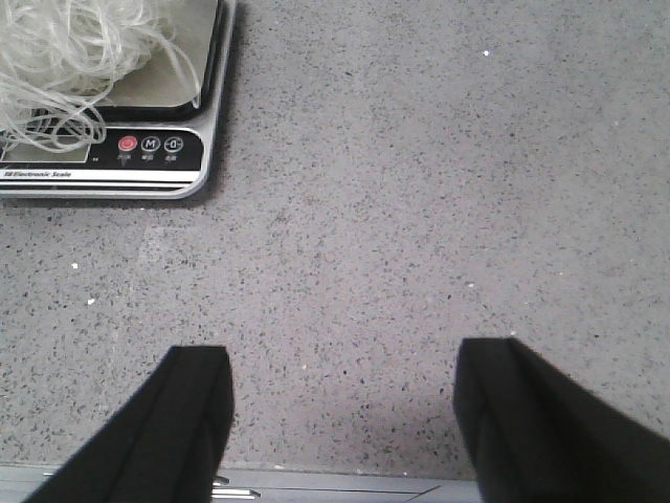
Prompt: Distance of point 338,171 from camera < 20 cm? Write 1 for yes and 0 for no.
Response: 0

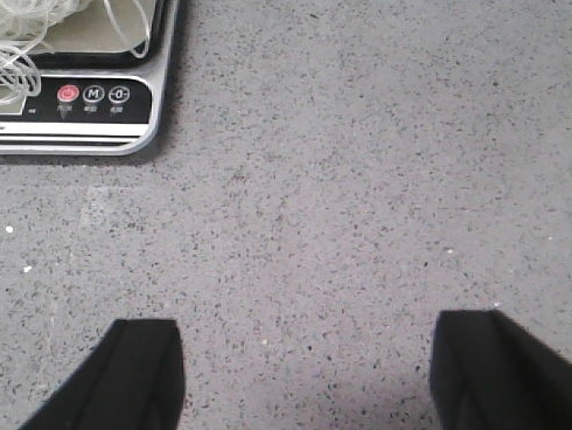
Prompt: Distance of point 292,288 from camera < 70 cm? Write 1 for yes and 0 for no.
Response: 1

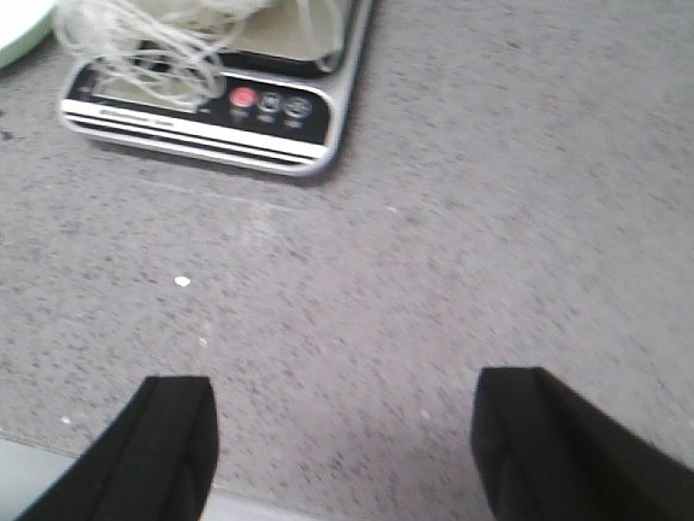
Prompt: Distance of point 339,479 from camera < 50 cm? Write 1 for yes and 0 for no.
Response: 1

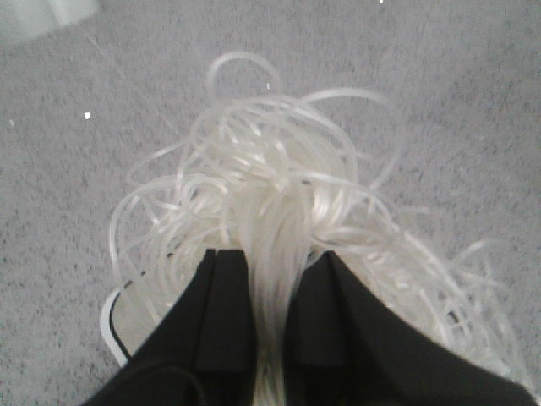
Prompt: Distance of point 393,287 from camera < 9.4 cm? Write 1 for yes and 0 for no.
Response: 0

